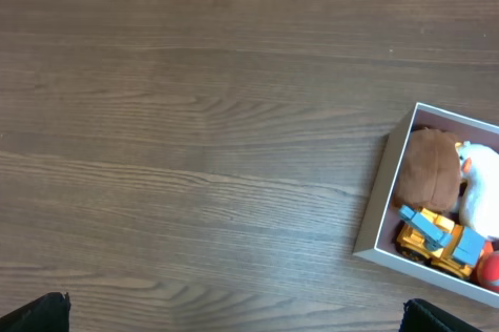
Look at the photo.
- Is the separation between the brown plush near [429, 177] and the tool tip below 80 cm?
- yes
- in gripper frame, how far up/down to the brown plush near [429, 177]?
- 8.8 cm down
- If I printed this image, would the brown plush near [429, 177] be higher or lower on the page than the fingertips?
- higher
